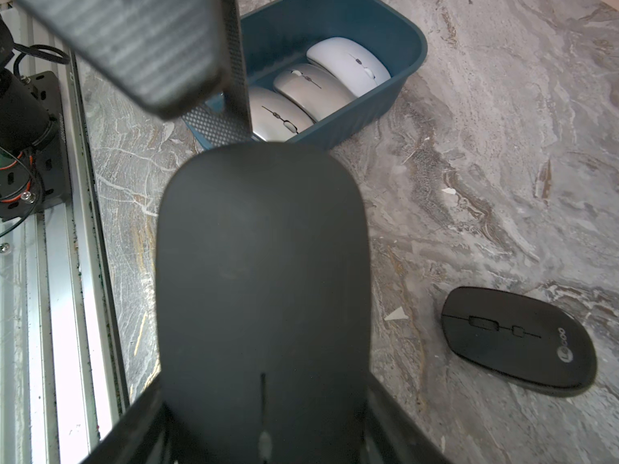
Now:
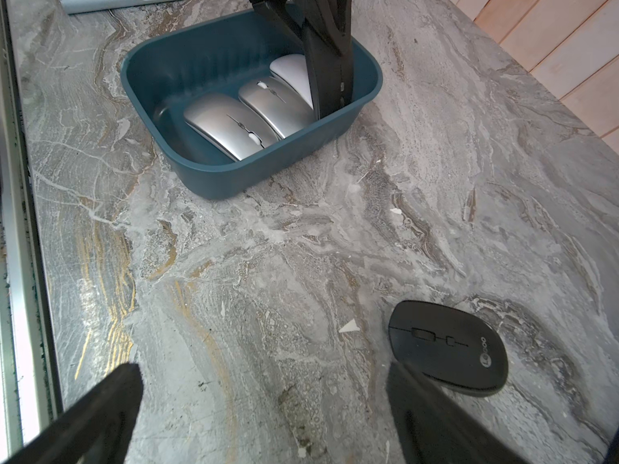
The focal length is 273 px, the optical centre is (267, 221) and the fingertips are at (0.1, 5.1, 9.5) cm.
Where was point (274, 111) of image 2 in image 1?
[309, 97]
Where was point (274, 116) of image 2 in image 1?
[309, 103]
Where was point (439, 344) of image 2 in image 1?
[503, 335]
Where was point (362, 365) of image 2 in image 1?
[411, 355]
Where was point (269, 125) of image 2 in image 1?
[304, 112]
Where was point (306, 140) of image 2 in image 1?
[343, 121]
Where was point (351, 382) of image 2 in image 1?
[400, 371]
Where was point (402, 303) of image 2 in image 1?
[457, 290]
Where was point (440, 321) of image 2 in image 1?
[506, 310]
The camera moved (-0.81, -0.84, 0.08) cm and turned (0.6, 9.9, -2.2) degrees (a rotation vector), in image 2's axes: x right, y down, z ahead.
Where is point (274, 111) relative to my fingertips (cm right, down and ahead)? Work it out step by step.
Match in image 1: (309, 97)
Lens distortion: small
With the camera's turn undone = (309, 97) rotated by (-0.6, -9.9, 2.2) degrees = (266, 103)
Disparity in x = 266 − 274 = -8 px, too small to triangulate
Depth by eye ≈ 30.0 cm
Right of the camera ≈ 0.8 cm
Down from the camera ≈ -11.4 cm
From the fingertips = (right, down, depth) − fingertips = (0.8, -11.4, 30.0) − (0.1, 5.1, 9.5) = (0.7, -16.5, 20.5) cm
Would closing now pinch that exact spot? no
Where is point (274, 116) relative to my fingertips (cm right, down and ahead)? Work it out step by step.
Match in image 1: (309, 103)
Lens distortion: small
With the camera's turn undone = (309, 103) rotated by (-0.6, -9.9, 2.2) degrees = (266, 109)
Disparity in x = 266 − 274 = -8 px, too small to triangulate
Depth by eye ≈ 29.8 cm
Right of the camera ≈ 0.8 cm
Down from the camera ≈ -10.7 cm
From the fingertips = (right, down, depth) − fingertips = (0.8, -10.7, 29.8) − (0.1, 5.1, 9.5) = (0.7, -15.8, 20.3) cm
Would closing now pinch that exact spot? no
